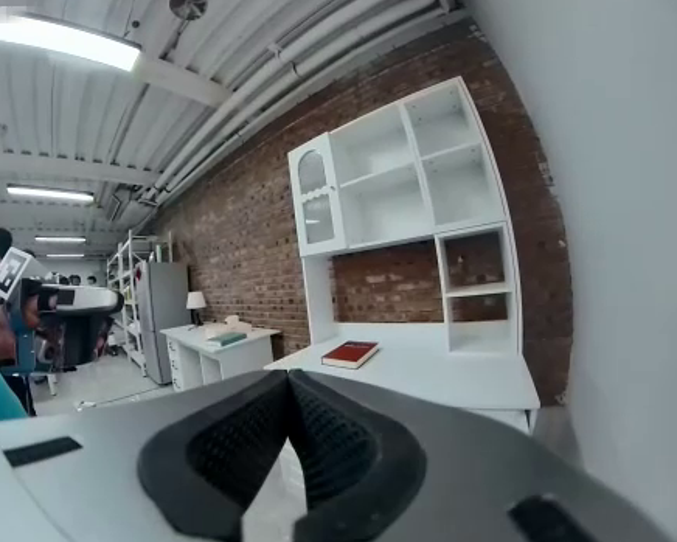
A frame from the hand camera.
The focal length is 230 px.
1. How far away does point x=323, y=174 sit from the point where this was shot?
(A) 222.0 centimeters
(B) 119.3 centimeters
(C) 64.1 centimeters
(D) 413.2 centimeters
(B)
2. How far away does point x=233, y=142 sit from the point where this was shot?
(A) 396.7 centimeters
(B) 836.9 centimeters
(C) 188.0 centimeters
(C)
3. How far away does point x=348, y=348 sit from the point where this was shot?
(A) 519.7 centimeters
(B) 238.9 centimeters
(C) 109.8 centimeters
(C)
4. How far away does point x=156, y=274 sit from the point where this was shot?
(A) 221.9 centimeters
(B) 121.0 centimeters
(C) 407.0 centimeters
(A)
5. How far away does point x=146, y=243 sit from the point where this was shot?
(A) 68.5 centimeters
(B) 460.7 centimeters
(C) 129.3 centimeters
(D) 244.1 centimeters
(D)
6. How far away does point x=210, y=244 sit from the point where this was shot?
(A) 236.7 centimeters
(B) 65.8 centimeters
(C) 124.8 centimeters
(A)
